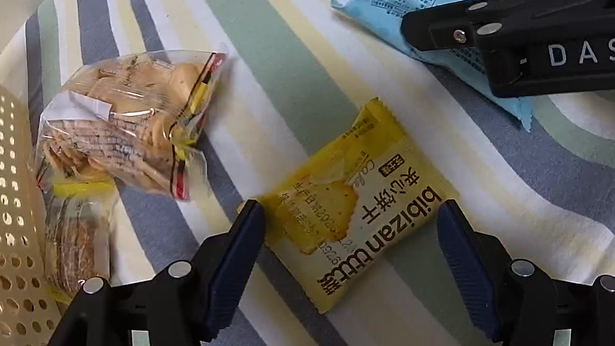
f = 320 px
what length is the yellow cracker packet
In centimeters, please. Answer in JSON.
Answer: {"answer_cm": 6.8}
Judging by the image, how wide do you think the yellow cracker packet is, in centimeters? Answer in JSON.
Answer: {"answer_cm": 4.4}
